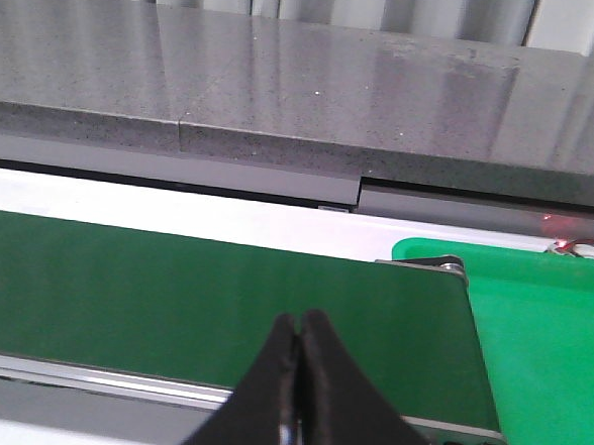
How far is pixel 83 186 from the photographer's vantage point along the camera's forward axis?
0.62 m

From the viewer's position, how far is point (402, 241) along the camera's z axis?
526 mm

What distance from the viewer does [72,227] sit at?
0.43m

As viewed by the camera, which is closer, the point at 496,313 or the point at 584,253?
the point at 496,313

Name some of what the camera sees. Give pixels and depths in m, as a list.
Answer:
- green belt (211,288): 0.388 m
- green tray (556,327): 0.485 m

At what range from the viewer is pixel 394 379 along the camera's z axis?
0.33 metres

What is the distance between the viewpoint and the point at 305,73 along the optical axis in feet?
2.56

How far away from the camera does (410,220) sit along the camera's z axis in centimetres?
62.5

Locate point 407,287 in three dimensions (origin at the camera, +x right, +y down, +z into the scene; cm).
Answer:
(9.1, 5.3, 40.9)

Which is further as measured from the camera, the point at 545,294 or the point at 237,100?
the point at 237,100

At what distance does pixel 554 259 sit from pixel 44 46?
76.1cm

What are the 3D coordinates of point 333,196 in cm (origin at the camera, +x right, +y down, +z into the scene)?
(4.6, -3.3, 61.5)

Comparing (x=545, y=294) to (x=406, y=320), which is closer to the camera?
(x=406, y=320)

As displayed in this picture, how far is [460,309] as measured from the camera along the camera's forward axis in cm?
39.1

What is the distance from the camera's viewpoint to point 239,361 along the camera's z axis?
1.088 feet

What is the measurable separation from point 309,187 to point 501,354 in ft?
0.93

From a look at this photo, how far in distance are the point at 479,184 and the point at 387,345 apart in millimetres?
300

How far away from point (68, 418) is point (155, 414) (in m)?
0.06
